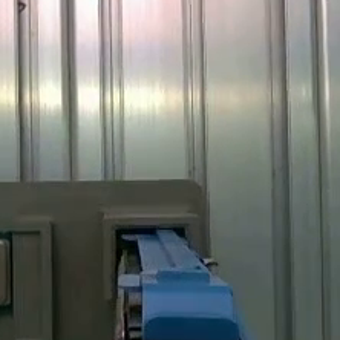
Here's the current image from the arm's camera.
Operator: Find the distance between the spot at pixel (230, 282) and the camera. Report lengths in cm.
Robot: ~29.2 cm
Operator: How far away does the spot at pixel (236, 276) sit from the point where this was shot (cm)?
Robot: ~29.2 cm
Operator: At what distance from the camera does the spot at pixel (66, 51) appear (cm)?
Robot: ~28.8 cm
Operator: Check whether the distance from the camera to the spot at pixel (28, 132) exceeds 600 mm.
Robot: No
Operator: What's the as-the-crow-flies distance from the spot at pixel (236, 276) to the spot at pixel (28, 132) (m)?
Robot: ~0.121 m
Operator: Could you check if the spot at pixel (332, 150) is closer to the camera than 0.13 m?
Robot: No
